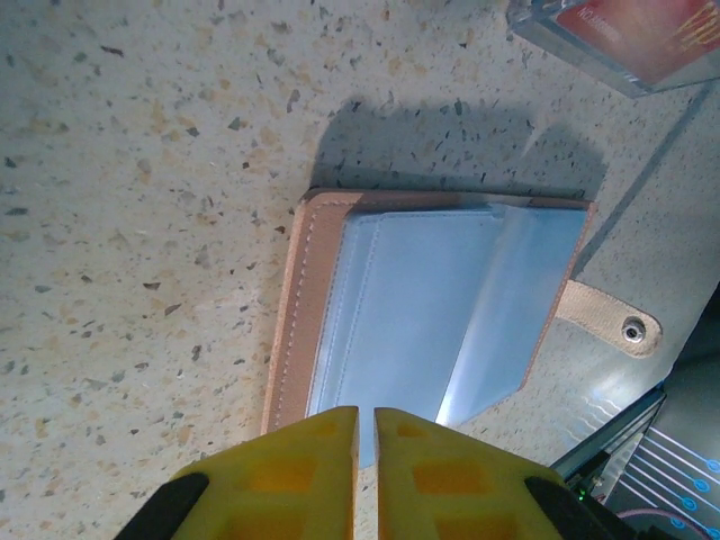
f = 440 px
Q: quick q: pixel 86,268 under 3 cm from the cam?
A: no
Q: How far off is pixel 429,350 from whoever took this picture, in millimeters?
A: about 149 mm
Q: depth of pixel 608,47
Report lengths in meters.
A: about 0.143 m
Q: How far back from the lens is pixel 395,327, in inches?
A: about 5.2 in
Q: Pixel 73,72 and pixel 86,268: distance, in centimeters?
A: about 3.4 cm
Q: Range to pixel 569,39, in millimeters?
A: about 134 mm
